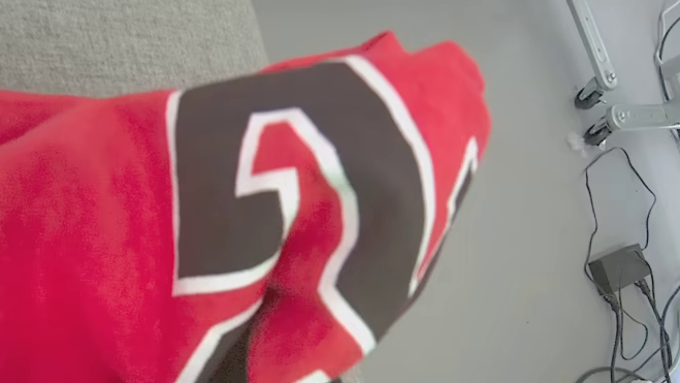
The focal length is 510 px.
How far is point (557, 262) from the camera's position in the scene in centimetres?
82.1

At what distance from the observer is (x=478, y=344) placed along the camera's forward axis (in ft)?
2.251

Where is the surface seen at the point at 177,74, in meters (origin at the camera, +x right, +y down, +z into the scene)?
(-0.071, -0.051, 0.223)

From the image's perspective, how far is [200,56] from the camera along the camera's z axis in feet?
0.765

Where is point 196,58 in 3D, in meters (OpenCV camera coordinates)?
(-0.065, -0.060, 0.232)

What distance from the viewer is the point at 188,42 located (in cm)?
23.4

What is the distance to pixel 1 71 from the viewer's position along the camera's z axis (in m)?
0.179

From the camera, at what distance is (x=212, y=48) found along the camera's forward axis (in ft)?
0.780

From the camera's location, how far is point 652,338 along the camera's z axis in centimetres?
87.7

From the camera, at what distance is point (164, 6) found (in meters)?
0.236

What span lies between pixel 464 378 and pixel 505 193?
289 mm

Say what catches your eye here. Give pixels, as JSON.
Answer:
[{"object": "black number", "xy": [393, 190]}]
